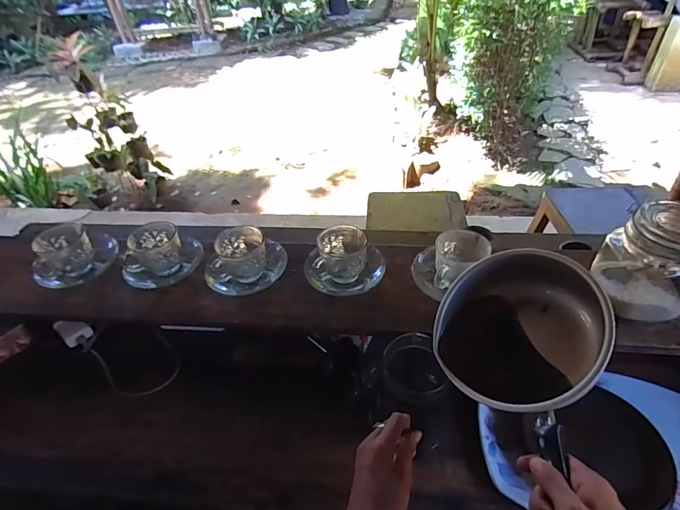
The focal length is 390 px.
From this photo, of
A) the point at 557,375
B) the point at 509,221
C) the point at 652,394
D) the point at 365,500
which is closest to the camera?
the point at 365,500

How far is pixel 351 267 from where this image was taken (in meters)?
0.611

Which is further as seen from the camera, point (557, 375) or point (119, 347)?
point (119, 347)

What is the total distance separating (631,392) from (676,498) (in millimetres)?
158

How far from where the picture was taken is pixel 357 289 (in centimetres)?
64.5

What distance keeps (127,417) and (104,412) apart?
4.6 centimetres

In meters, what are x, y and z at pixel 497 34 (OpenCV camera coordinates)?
(0.974, -1.362, 2.399)

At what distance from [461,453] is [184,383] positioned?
48.7 centimetres

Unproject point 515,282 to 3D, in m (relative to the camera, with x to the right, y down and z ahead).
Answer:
(0.233, 0.037, 0.516)

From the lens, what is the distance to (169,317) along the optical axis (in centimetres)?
62.5

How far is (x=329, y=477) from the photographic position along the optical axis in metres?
0.575

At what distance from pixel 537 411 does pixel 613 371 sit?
37.9cm

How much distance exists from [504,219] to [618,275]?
190.6cm

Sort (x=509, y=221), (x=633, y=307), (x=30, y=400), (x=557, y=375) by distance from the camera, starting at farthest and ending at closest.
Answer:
(x=509, y=221) → (x=30, y=400) → (x=633, y=307) → (x=557, y=375)

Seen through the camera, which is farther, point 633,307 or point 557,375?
point 633,307

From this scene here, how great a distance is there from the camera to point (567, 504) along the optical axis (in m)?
0.300

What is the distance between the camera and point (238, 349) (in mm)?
723

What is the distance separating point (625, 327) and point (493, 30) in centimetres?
242.6

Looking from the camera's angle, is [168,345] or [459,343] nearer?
[459,343]

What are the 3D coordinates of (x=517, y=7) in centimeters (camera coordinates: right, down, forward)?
(106.6, -148.0, 232.9)

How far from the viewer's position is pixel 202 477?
1.881ft

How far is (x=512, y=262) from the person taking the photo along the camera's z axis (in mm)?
514

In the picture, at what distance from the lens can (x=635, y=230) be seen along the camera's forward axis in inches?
20.30
